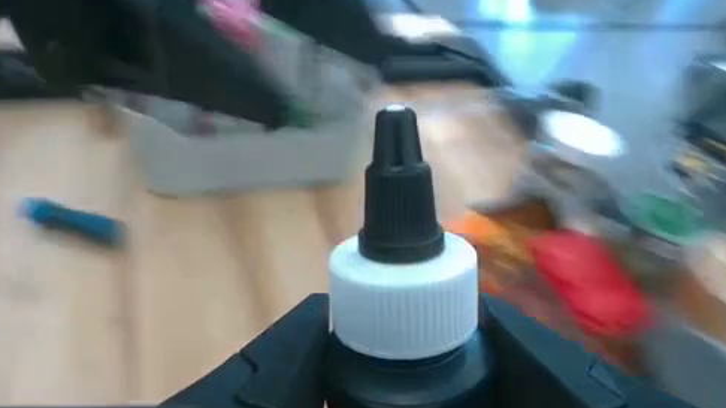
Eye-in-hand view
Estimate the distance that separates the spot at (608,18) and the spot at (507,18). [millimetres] 746 mm
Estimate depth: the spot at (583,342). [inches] 9.8 in
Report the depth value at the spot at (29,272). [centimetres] 31.7 cm
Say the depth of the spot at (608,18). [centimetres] 314.9 cm
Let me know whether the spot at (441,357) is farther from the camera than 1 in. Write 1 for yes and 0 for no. 1
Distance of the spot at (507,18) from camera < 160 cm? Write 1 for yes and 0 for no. 0
